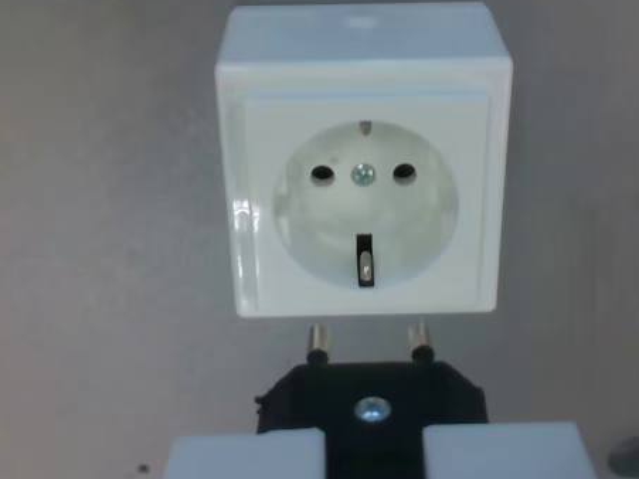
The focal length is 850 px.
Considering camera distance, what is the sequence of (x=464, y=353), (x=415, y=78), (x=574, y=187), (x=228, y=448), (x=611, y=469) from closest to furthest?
1. (x=228, y=448)
2. (x=415, y=78)
3. (x=574, y=187)
4. (x=464, y=353)
5. (x=611, y=469)

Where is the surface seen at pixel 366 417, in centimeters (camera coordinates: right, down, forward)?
(0.6, 2.5, 11.9)

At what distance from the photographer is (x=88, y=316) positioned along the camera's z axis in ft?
0.84

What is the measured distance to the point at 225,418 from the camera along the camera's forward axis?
0.902ft

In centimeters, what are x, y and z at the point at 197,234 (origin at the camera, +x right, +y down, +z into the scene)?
(-3.4, -0.1, 24.3)

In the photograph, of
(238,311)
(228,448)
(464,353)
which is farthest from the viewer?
(464,353)

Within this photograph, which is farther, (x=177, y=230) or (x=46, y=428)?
(x=46, y=428)

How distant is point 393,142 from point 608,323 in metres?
0.11

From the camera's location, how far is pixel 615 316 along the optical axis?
255mm

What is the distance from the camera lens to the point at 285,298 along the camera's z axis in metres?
0.20

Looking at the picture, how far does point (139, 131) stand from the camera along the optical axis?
22.9cm

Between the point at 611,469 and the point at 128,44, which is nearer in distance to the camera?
the point at 128,44

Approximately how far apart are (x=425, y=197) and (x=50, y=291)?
0.12 m

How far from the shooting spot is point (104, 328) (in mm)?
259

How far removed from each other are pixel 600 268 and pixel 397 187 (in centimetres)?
8.1

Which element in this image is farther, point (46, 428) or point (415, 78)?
point (46, 428)

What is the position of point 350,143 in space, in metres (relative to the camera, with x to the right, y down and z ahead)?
(0.007, -0.021, 0.190)

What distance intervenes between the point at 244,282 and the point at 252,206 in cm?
1.9

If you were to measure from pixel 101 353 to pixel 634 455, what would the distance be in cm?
17.3

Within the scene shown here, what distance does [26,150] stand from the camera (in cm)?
23.3

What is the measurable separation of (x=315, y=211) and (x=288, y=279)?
0.061ft

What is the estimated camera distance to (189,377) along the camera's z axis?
267mm

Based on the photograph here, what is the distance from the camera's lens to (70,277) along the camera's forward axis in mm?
251
